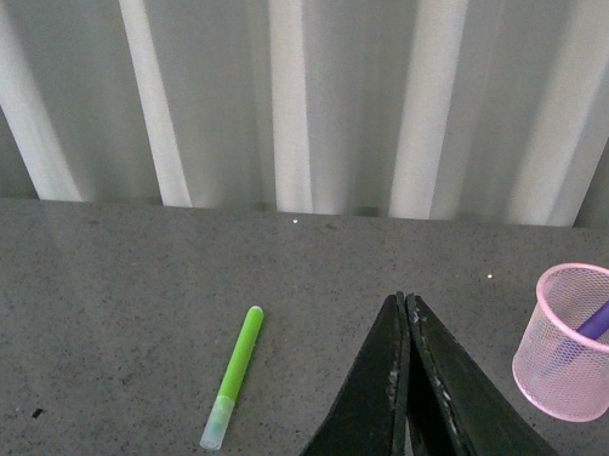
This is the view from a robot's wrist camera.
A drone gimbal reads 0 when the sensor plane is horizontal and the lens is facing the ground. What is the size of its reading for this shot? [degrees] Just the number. 54
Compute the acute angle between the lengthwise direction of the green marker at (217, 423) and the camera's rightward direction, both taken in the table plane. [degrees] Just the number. 79
